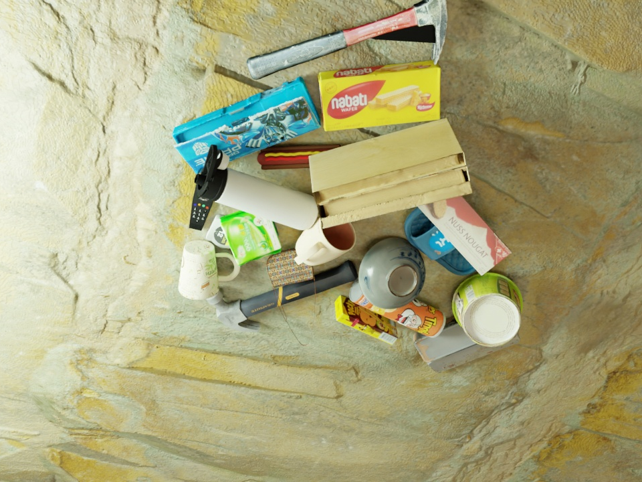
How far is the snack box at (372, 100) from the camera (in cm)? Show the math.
Edge pixels: (321, 102), (440, 89)
True size across the view ≈ 20.1 cm
Size in pixels = sqrt((440 - 321)^2 + (102 - 89)^2) = 120 px
Focal length ≈ 610 px
Depth = focal length * true size / size in pixels = 610 * 20.1 / 120 = 102.2 cm
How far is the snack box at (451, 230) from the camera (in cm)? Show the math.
Edge pixels: (422, 204), (484, 273)
True size across the view ≈ 17.0 cm
Size in pixels = sqrt((484 - 422)^2 + (273 - 204)^2) = 93 px
Depth = focal length * true size / size in pixels = 610 * 17.0 / 93 = 111.5 cm
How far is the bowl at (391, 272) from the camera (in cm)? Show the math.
Edge pixels: (391, 236), (391, 308)
True size across the view ≈ 14.4 cm
Size in pixels = 308 - 236 = 72 px
Depth = focal length * true size / size in pixels = 610 * 14.4 / 72 = 122.0 cm
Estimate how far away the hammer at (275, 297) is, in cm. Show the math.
Edge pixels: (215, 310), (357, 277)
True size across the view ≈ 30.7 cm
Size in pixels = sqrt((357 - 215)^2 + (310 - 277)^2) = 146 px
Depth = focal length * true size / size in pixels = 610 * 30.7 / 146 = 128.3 cm
